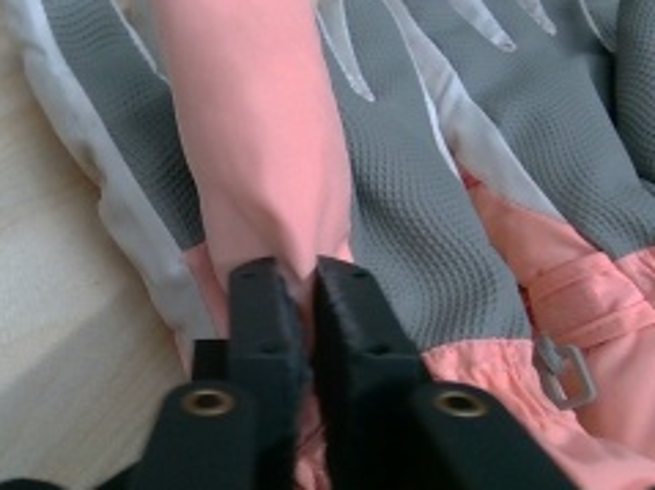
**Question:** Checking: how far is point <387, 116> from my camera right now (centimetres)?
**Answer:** The camera is 16.9 centimeters from point <387, 116>.

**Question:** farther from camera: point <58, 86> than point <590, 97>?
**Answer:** no

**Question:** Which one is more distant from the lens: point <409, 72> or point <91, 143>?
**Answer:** I'd go with point <409, 72>.

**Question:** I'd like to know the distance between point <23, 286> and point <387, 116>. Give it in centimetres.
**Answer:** Roughly 10.5 centimeters in a straight line.

